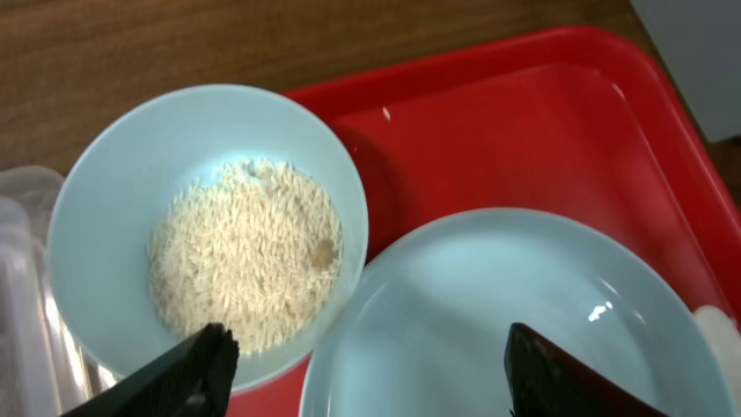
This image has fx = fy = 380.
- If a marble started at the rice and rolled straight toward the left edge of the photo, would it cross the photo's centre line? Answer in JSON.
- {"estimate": "no"}
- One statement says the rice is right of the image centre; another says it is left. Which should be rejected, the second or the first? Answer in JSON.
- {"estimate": "the first"}
